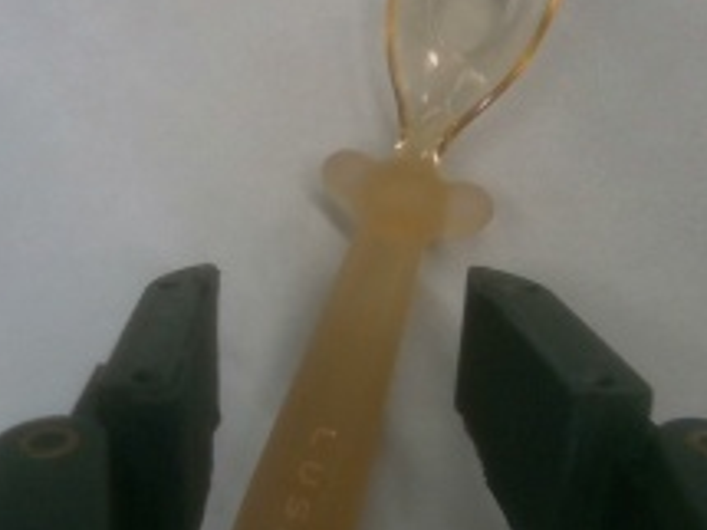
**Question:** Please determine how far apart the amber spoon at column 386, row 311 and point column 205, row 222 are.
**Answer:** About 36mm.

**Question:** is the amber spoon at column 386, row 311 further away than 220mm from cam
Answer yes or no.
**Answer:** No

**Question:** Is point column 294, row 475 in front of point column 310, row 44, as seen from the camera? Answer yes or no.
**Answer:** Yes

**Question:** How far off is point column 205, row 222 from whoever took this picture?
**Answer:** 123mm.

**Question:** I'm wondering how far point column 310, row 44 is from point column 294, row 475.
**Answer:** About 74mm apart.

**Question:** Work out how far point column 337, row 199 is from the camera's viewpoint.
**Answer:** Depth: 123mm.

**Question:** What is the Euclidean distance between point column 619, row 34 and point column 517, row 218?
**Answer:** About 36mm, straight-line.

